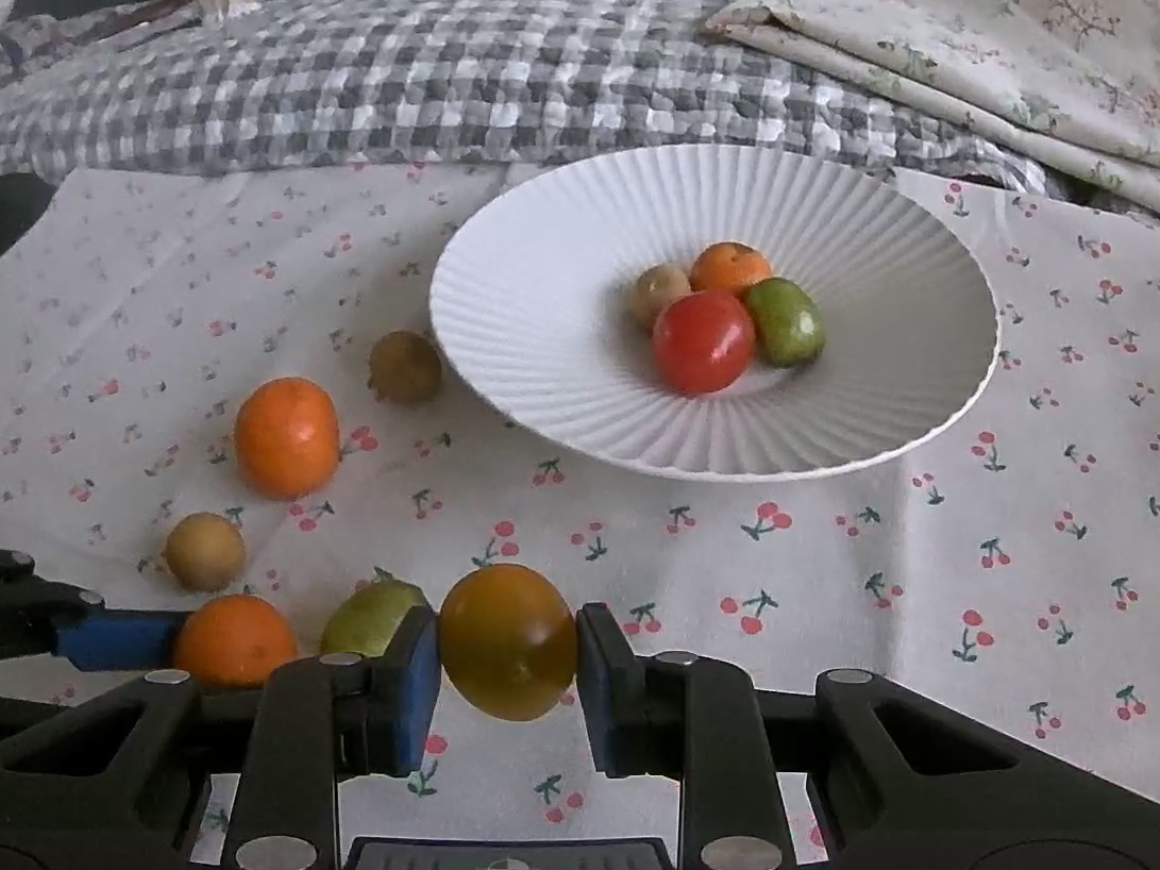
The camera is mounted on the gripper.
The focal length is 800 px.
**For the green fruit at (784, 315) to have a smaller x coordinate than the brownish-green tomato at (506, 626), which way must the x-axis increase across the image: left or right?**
left

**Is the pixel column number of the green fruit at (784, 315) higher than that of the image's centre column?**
yes

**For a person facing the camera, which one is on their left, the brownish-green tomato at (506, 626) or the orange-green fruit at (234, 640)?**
the brownish-green tomato

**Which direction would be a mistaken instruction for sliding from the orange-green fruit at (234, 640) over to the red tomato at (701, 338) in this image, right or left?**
left

